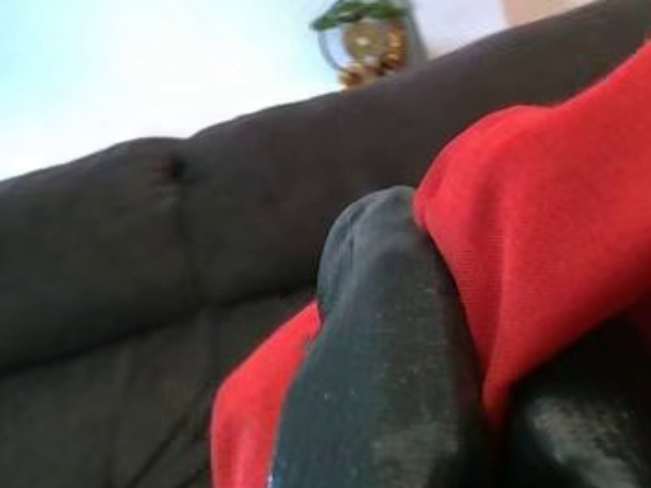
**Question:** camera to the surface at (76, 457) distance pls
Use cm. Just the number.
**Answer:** 89.2

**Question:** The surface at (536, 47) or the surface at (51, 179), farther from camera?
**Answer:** surface at (51, 179)

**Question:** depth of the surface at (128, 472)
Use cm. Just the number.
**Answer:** 88.1

